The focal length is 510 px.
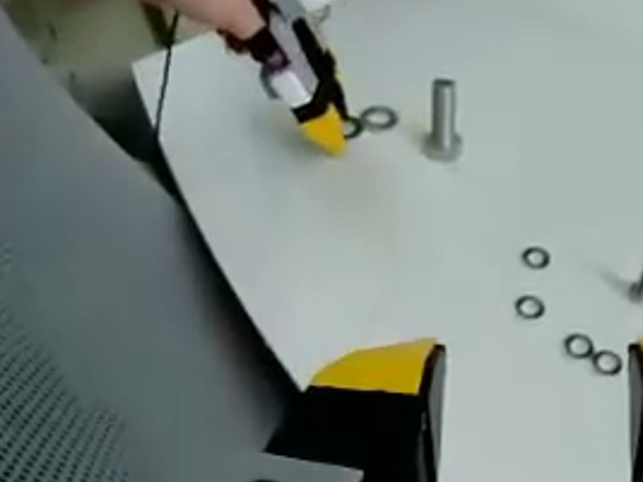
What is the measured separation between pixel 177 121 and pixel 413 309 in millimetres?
317

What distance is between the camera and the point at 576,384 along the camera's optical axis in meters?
0.258

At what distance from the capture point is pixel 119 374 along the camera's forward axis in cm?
25.4

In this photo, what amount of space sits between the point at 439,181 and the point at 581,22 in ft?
1.186

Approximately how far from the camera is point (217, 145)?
0.462 metres

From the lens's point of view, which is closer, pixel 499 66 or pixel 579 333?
pixel 579 333

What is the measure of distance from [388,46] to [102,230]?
0.389m

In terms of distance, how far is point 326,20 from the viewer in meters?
0.612

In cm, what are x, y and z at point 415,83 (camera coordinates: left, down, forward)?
(-9.2, -15.8, 48.9)

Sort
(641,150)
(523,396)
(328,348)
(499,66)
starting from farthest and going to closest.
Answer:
(499,66), (641,150), (328,348), (523,396)

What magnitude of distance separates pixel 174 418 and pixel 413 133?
305 millimetres

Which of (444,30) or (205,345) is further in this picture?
(444,30)

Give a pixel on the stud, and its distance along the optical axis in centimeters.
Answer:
(441, 124), 38.6 centimeters

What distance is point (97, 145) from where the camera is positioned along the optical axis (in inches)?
13.78

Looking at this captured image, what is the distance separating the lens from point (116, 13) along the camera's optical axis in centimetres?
275.4

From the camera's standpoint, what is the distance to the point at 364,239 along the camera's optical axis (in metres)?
0.362

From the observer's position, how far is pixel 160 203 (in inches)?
15.67

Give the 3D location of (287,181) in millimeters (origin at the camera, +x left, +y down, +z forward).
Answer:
(28, -46, 415)
